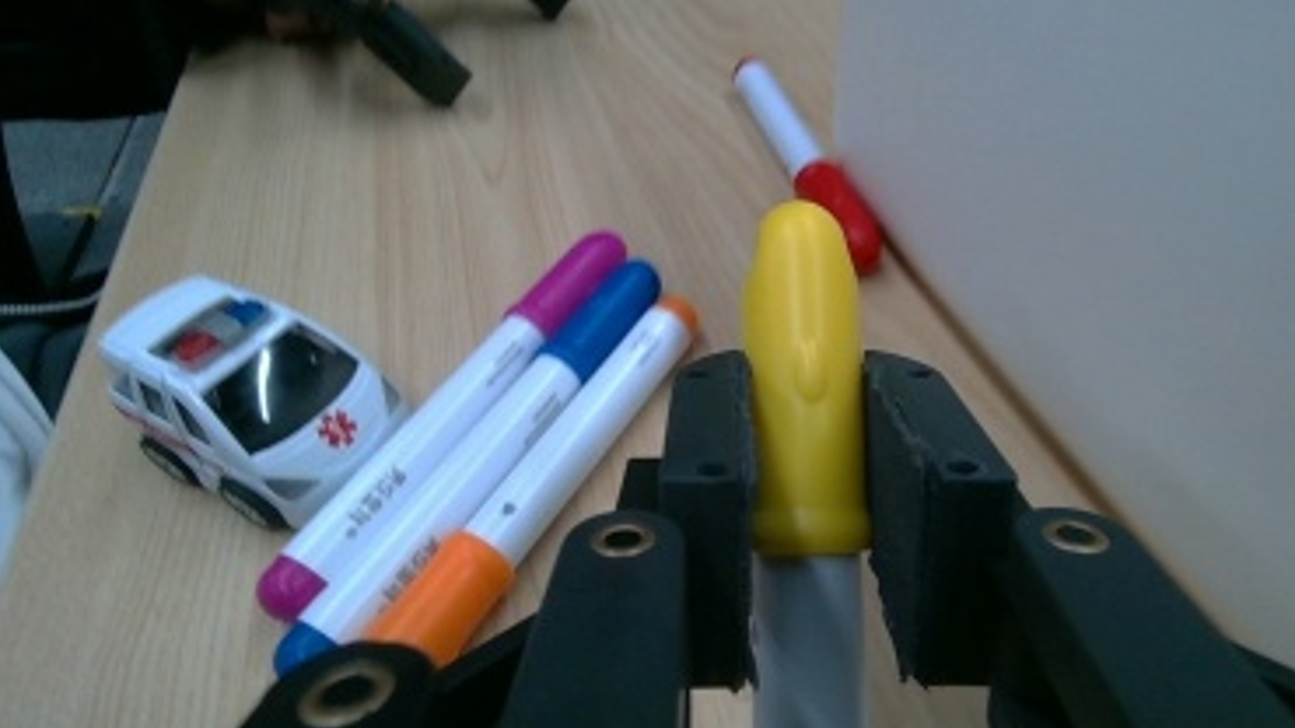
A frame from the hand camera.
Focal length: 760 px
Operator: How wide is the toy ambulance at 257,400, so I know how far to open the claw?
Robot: 0.063 m wide.
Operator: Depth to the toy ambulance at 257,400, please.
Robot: About 0.167 m.
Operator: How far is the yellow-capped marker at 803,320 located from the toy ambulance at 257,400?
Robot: 0.134 m
